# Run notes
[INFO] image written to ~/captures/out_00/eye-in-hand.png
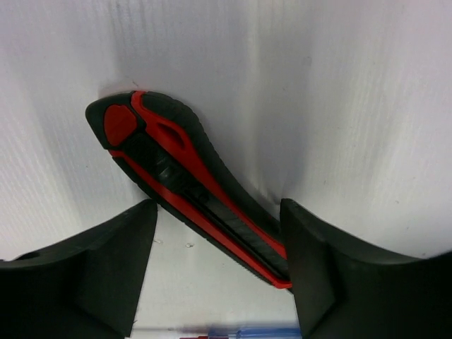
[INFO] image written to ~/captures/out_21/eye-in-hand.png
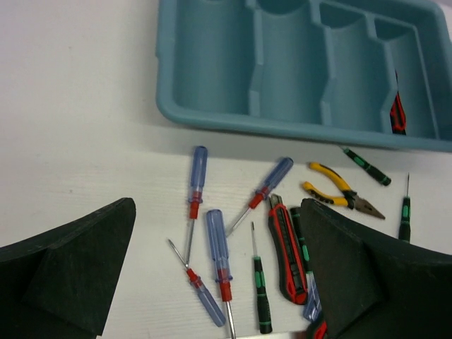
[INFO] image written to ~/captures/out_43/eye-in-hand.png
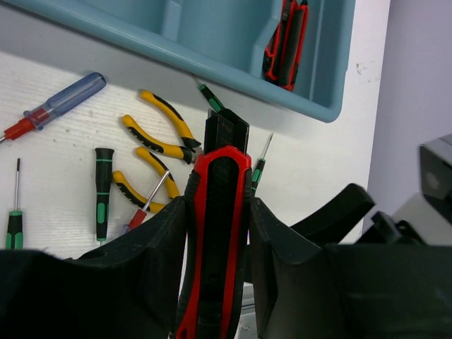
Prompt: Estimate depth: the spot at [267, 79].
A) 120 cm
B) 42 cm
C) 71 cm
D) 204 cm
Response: B)

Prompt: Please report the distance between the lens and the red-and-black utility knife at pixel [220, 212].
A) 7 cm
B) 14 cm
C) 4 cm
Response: B)

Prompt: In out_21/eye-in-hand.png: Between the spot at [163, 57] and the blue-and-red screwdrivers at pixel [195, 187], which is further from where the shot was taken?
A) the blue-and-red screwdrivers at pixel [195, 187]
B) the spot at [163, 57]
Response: A)

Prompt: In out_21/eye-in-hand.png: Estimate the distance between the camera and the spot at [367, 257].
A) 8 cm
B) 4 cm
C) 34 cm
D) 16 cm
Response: A)

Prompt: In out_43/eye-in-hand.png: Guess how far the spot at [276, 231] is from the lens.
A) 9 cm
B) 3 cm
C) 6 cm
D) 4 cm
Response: A)

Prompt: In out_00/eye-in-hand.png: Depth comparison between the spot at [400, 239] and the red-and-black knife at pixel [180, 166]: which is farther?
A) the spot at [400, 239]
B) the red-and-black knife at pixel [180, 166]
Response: A)

